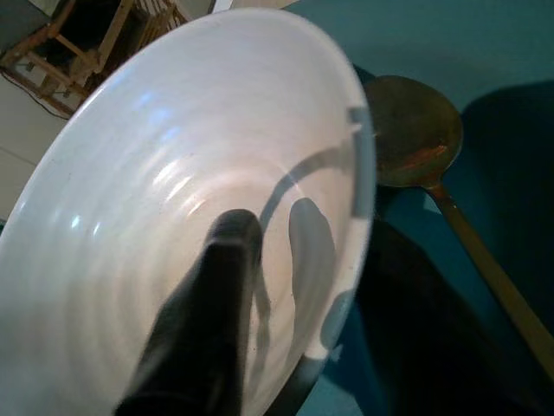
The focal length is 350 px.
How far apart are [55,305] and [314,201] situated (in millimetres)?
119

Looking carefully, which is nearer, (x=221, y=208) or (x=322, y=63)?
(x=322, y=63)

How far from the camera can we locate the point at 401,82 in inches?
4.77

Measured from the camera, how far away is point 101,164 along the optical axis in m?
0.161

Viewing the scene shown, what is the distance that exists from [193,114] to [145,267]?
2.90 inches

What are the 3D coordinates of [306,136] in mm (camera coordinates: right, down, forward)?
(10, -22, 115)

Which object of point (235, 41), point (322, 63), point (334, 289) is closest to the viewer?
point (334, 289)

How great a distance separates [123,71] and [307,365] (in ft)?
0.485

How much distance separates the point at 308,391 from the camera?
62 millimetres

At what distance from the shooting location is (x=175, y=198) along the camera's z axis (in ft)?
0.559

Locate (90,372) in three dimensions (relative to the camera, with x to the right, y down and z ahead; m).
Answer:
(-0.072, 0.065, 0.135)

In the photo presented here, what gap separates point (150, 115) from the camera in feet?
0.521

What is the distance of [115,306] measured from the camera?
0.154 m

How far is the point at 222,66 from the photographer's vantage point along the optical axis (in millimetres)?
137

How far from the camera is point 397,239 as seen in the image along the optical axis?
3.02 inches

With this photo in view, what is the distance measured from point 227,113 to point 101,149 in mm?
62

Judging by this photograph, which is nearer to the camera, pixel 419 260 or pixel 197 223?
pixel 419 260
